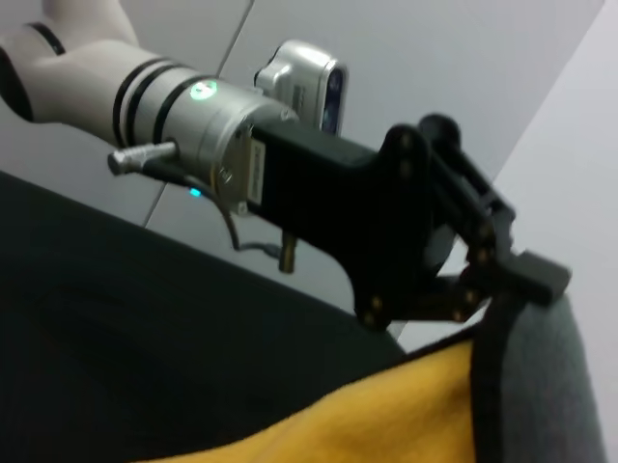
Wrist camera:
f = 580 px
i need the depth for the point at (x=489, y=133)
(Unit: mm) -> I'd say 753mm.
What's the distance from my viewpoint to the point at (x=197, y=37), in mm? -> 601mm or so.
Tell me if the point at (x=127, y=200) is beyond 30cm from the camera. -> Yes
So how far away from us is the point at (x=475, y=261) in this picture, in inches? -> Roughly 7.7in from the viewpoint.
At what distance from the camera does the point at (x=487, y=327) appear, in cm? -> The point at (x=487, y=327) sits about 17.6cm away.
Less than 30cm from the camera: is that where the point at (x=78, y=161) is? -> No
